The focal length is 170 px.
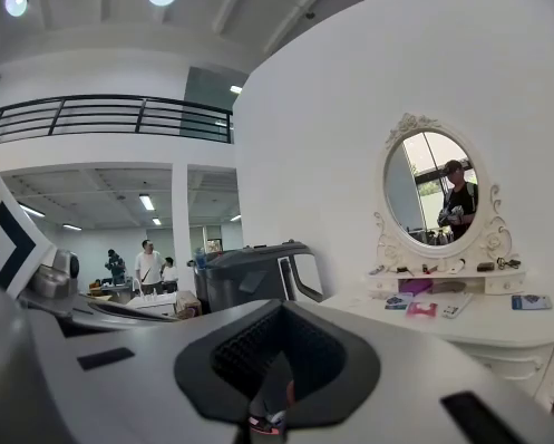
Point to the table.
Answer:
[478, 327]

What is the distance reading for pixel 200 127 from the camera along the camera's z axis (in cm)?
254.8

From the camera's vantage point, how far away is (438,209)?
602 millimetres

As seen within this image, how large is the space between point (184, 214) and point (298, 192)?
1.601 meters

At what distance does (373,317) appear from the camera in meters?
0.524

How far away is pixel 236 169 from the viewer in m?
2.553

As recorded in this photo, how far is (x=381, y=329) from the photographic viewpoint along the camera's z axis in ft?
0.211

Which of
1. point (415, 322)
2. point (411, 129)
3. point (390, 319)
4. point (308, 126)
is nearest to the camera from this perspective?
point (415, 322)

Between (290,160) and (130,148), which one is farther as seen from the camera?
(130,148)

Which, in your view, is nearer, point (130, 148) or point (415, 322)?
point (415, 322)

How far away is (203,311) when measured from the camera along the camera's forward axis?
1.254 metres

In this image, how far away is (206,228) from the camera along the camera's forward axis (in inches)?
189.37

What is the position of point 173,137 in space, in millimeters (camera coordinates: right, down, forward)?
(-1554, -1251, 2145)

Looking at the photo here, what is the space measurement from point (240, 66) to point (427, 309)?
465.2cm

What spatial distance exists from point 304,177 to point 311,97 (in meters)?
0.667

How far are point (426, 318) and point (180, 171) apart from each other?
2.756 metres

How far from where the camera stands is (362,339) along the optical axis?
59 mm

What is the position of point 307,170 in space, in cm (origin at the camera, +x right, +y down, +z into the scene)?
(23.5, -40.6, 127.4)
